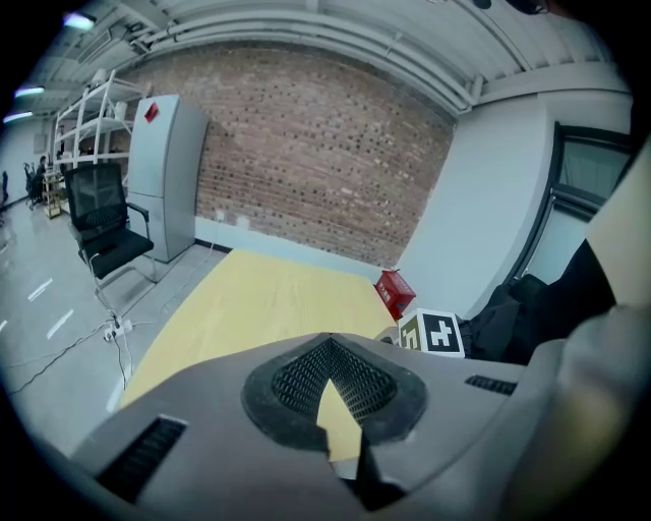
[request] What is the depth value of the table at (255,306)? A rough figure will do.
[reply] 0.4 m
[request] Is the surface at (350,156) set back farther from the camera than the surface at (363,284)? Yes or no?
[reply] yes
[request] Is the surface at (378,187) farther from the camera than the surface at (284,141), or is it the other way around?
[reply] the surface at (378,187)
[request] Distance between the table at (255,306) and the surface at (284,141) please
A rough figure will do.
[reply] 1.5 m
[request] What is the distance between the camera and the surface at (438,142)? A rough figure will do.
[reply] 1.2 m
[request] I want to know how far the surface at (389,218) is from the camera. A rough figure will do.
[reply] 1.6 m
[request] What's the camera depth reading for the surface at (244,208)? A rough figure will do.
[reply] 1.5 m
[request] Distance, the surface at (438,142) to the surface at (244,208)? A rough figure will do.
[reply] 2.3 m
